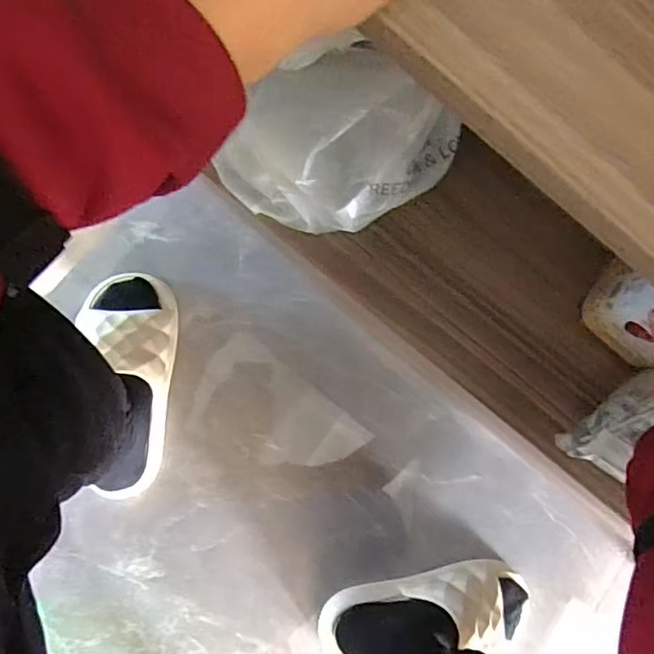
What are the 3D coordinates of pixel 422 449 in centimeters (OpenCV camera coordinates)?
(12.1, 15.6, 69.7)

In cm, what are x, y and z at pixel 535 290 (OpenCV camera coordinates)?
(24.2, -4.3, 63.4)

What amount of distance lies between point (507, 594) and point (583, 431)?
223mm

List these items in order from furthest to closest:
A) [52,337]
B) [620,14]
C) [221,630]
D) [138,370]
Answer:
[221,630], [138,370], [52,337], [620,14]

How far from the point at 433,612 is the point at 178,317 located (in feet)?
1.49

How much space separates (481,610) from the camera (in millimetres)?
621

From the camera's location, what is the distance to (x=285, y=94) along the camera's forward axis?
1.572ft

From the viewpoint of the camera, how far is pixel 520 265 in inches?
24.86

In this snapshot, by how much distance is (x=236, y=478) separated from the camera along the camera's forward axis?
0.65 m

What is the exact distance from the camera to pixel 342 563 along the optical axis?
661mm

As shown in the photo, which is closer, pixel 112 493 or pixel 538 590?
pixel 112 493

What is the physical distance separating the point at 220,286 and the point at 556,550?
1.805 feet

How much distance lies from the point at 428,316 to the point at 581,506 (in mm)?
334

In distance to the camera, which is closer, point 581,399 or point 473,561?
point 581,399

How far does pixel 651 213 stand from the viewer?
0.23 m

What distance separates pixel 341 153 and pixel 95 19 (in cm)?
37.1

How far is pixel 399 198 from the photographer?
56.0 centimetres

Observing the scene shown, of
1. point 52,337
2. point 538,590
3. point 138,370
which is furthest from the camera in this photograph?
point 538,590

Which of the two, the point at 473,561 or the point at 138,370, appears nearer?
the point at 138,370

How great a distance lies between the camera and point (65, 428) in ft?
1.17

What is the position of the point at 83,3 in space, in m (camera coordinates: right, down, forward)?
(-0.066, -0.088, 0.148)

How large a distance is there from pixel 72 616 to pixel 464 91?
659 millimetres

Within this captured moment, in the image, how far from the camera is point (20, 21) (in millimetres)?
137
